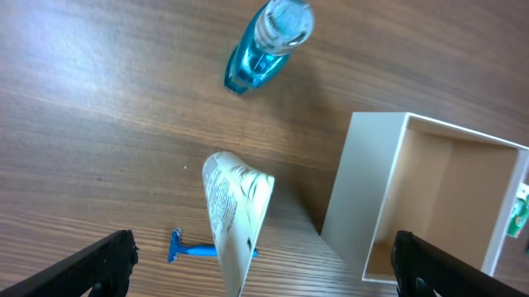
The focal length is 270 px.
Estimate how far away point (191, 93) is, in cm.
32.2
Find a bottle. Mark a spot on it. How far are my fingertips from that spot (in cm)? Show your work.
Where the fingertips would meet: pixel (262, 243), depth: about 9.5 cm
Bottle: pixel (278, 31), depth: about 16.0 cm
Forward = object depth - fingertip depth = 16.0 - 9.5 = 6.5 cm
Right of the fingertips: about 0.9 cm
Down from the fingertips: about -10.4 cm
Total distance = sqrt(forward^2 + right^2 + down^2) = sqrt(6.5^2 + 0.9^2 + (-10.4)^2) = 12.3 cm
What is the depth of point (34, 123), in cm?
29.1
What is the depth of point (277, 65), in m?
0.20
